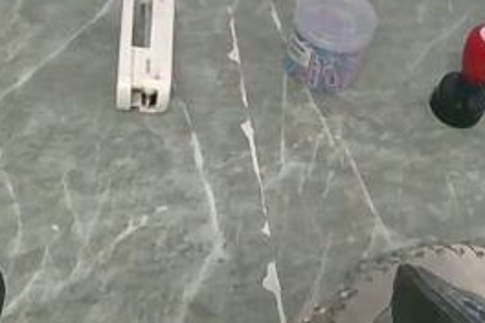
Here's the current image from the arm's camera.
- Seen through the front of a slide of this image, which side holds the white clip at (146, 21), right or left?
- left
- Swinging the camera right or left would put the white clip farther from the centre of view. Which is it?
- right
